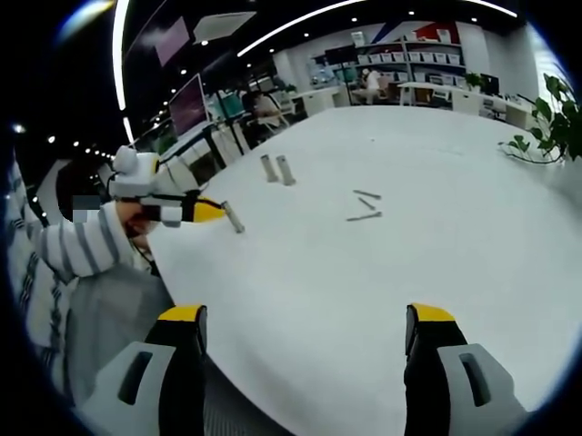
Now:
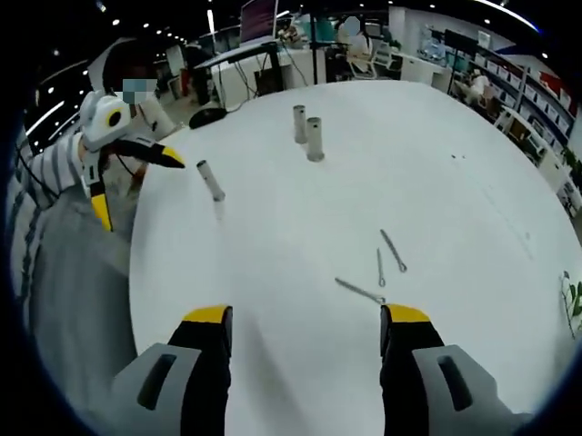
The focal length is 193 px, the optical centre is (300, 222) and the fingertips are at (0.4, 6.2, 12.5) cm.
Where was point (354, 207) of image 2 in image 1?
[331, 191]
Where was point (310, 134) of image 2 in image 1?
[281, 169]
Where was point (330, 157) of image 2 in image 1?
[300, 179]
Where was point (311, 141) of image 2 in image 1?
[283, 173]
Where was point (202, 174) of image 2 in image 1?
[226, 211]
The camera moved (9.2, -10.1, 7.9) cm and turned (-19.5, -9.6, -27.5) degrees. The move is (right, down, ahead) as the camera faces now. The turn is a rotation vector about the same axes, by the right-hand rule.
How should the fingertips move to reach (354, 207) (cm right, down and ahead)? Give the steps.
Match in image 1: (331, 191)
Lens distortion: small
With the camera's turn undone = (331, 191) rotated by (19.5, 9.6, 27.5) degrees = (400, 146)
Parallax in y = 146 − 207 = -61 px
Pixels from centre = 146 − 222 = -76 px
Depth = (focal length × move down − pixels from centre × move ahead) ÷ parallax = (193 × (-10.1) − (-76) × 7.9) ÷ (-61) = (-1949.3 − (-600.4)) ÷ (-61) = -1348.9 ÷ (-61) = 22.1 cm
Right of the camera ≈ 6.4 cm
Down from the camera ≈ -1.8 cm
From the fingertips = (right, down, depth) − fingertips = (6.4, -1.8, 22.1) − (0.4, 6.2, 12.5) = (6.0, -8.0, 9.6) cm
Between the fingers? no
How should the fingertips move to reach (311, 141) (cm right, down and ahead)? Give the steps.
Match in image 1: (283, 173)
Lens distortion: small
With the camera's turn undone = (283, 173) rotated by (19.5, 9.6, 27.5) degrees = (361, 100)
Parallax in x = 361 − 311 = 50 px
Pixels from centre = 361 − 300 = 61 px
Depth = (focal length × move right − pixels from centre × move ahead) ÷ parallax = (193 × 9.2 − 61 × 7.9) ÷ 50 = (1775.6 − 481.9) ÷ 50 = 1293.7 ÷ 50 = 25.9 cm
Right of the camera ≈ 1.6 cm
Down from the camera ≈ -11.7 cm
From the fingertips = (right, down, depth) − fingertips = (1.6, -11.7, 25.9) − (0.4, 6.2, 12.5) = (1.2, -17.9, 13.4) cm
Between the fingers? no
